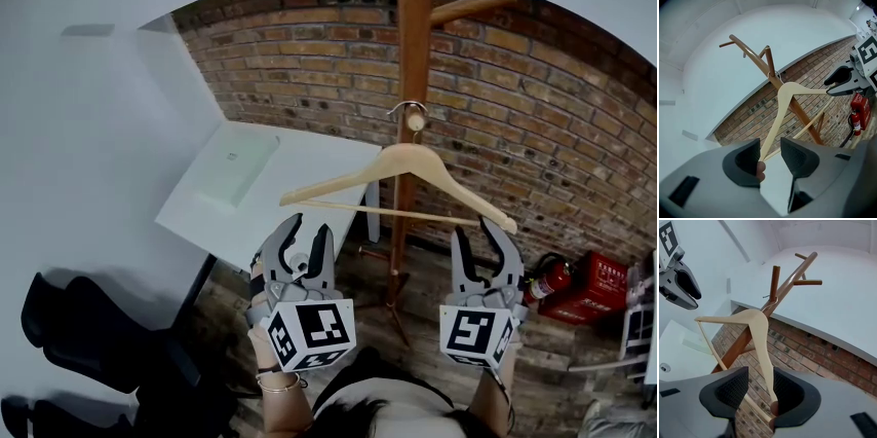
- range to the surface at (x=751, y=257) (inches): 39.3
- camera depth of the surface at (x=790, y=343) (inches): 22.6
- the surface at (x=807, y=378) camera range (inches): 2.8
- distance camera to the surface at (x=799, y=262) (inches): 31.4
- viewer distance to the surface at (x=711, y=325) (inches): 37.5
